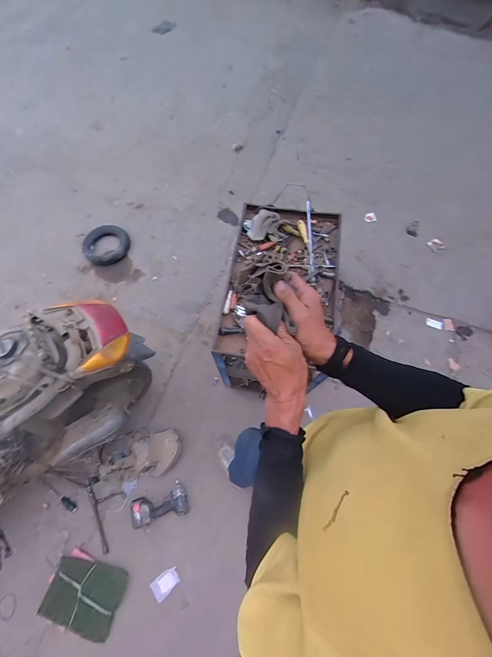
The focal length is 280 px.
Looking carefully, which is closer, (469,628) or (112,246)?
(469,628)

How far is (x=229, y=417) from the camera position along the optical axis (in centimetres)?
144.6

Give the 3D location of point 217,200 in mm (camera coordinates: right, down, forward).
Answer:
(-210, -934, 2016)

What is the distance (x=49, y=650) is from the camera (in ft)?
3.51

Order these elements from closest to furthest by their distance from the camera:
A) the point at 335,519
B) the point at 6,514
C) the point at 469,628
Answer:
the point at 469,628 < the point at 335,519 < the point at 6,514

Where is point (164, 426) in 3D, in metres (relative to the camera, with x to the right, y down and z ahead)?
(-0.419, 0.504, 1.421)

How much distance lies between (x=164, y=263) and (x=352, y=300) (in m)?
1.23

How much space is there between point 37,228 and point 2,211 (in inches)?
10.95

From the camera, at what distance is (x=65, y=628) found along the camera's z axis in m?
1.09

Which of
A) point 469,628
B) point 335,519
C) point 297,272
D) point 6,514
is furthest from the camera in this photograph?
point 6,514

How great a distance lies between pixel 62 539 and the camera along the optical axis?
1208 mm

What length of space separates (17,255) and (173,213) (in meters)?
1.03

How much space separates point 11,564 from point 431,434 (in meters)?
1.71

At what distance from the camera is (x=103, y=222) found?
192.6 cm

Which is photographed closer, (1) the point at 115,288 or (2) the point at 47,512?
(2) the point at 47,512

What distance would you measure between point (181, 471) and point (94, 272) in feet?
4.30

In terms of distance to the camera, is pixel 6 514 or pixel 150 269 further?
pixel 150 269

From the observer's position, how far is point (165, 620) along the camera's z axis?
111.0 centimetres

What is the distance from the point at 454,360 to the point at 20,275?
267.6 centimetres

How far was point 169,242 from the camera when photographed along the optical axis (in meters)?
1.84

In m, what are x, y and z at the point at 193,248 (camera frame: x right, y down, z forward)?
(-0.349, -0.534, 1.836)

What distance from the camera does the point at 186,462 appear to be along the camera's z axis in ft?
4.43

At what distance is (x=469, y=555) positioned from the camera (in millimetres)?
156
